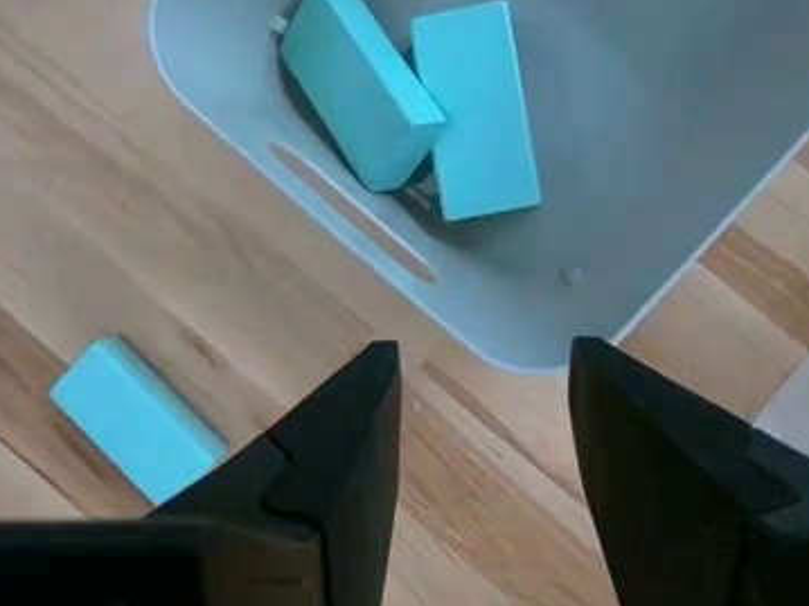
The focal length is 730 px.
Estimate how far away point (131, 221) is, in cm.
26.8
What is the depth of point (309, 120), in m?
0.236
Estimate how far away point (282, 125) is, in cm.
21.4
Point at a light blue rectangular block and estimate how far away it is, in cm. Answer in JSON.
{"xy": [467, 61], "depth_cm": 21.3}
